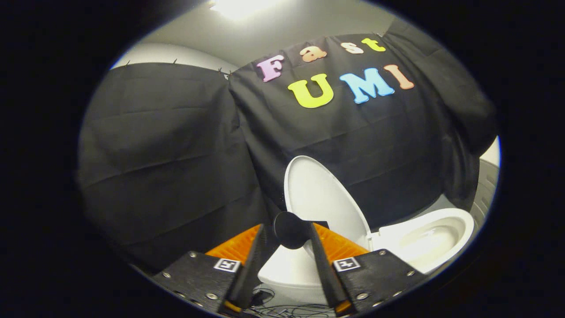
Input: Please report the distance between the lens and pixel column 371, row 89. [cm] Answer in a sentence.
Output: Measured from the camera, pixel column 371, row 89 is 77.9 cm away.
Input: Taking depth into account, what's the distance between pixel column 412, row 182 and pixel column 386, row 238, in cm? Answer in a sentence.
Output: Taking depth into account, pixel column 412, row 182 and pixel column 386, row 238 are 75.7 cm apart.
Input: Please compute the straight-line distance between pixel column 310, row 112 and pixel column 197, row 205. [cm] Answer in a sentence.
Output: Measured point to point, pixel column 310, row 112 and pixel column 197, row 205 are 96.6 cm apart.
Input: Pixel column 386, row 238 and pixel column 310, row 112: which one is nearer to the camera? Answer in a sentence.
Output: Comparing how far pixel column 386, row 238 and pixel column 310, row 112 are from the camera, the nearer is pixel column 386, row 238.
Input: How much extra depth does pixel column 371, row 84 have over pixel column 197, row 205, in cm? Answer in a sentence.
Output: Along the optical axis, pixel column 371, row 84 is offset behind pixel column 197, row 205 by 11.8 cm.
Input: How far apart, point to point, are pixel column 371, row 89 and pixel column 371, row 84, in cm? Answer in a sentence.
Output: The 3D distance between pixel column 371, row 89 and pixel column 371, row 84 comes to 6.0 cm.
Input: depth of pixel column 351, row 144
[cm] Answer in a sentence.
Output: The distance between the lens and pixel column 351, row 144 is 89.7 cm.
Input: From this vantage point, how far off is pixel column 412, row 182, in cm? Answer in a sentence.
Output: The camera is separated from pixel column 412, row 182 by 81.4 cm.
